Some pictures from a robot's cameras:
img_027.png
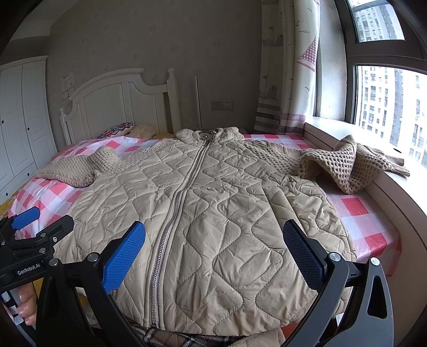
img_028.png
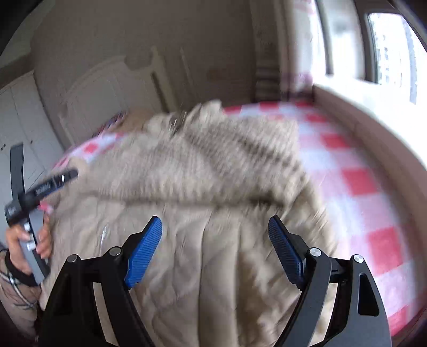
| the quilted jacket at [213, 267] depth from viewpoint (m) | 0.13 |
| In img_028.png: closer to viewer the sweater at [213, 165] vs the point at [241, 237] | point at [241, 237] |
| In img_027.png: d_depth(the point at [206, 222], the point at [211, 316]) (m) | 0.09 |
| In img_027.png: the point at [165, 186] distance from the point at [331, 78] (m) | 1.05 |
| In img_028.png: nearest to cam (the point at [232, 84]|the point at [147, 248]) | point at [147, 248] |
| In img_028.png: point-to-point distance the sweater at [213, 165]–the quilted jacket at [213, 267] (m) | 0.14 |
